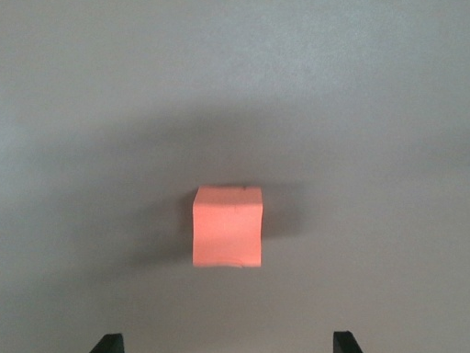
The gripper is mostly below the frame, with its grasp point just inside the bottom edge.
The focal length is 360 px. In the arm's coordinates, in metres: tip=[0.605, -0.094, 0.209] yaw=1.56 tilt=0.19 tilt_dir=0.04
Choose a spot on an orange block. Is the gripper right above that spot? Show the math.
Orange block: at (227, 211)
Going straight down, the gripper lands at: (237, 219)
Error right in the image ≈ -0.009 m
Error up in the image ≈ 0.007 m
Image right, in the arm's axes = (cos(yaw), sin(yaw)) = (cos(1.56), sin(1.56)) = (0.011, 1.000)
Image up, in the arm's axes = (-sin(yaw), cos(yaw)) = (-1.000, 0.011)
Move = error right × image right + error up × image up = -0.009 × (0.011, 1.000) + 0.007 × (-1.000, 0.011) = (-0.007, -0.009) m
New position = tip + move = (0.605, -0.094) + (-0.007, -0.009) = (0.598, -0.103) m
Length of the move = √((-0.007)² + (-0.009)²) = 0.011 m
Lined up (within 0.02 m)? 0.011 < 0.02, so yes
